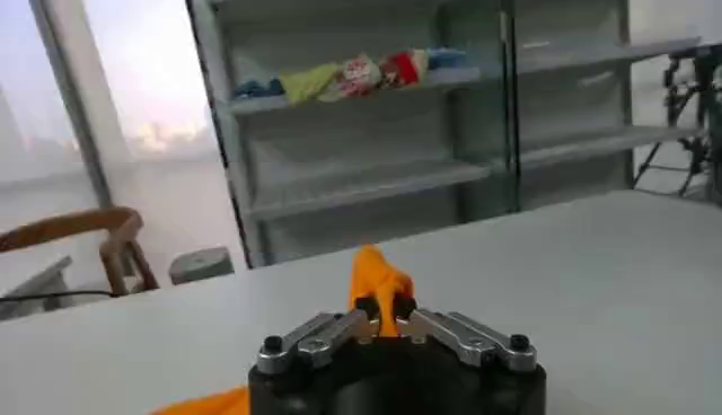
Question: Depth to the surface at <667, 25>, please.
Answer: ~5.8 ft.

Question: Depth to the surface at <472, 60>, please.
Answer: ~4.5 ft.

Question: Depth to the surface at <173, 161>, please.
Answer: ~5.7 ft.

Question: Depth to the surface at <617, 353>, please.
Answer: ~1.0 ft.

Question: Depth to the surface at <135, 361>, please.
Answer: ~1.3 ft.

